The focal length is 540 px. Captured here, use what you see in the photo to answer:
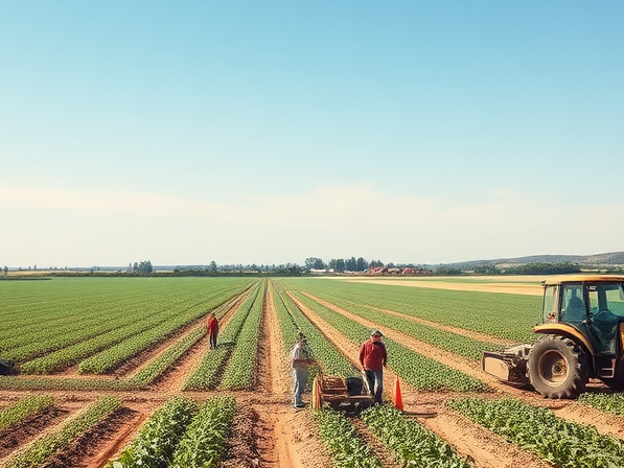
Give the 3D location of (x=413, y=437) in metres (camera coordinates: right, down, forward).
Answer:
(1.94, 4.05, 11.13)

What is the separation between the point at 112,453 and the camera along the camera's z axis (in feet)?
35.5

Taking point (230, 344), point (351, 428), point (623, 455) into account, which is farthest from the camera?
point (230, 344)

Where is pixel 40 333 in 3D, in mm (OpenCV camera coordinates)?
(-15224, 5647, 28843)

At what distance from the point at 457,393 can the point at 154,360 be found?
38.3 feet

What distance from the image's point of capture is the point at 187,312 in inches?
1706

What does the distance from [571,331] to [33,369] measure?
1774 cm

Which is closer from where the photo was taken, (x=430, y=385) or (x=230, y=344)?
(x=430, y=385)

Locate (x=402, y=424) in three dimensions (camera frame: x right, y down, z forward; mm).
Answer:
(1864, 4077, 11903)

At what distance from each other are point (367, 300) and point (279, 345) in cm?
3579

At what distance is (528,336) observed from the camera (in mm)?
28724

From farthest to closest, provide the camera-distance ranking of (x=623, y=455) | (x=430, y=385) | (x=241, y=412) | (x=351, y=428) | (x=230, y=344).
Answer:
(x=230, y=344), (x=430, y=385), (x=241, y=412), (x=351, y=428), (x=623, y=455)

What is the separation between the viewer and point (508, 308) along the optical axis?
161ft

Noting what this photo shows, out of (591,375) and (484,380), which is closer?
(591,375)

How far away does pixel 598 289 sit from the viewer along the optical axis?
15.6m

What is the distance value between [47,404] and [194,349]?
11178 mm

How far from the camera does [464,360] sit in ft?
74.6

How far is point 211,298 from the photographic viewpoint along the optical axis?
62.9 metres

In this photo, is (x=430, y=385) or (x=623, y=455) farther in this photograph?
(x=430, y=385)

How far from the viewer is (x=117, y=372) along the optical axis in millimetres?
19604

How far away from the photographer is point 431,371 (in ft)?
63.5

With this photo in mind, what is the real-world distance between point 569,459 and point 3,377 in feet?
54.5

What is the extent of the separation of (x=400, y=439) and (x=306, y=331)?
18898mm
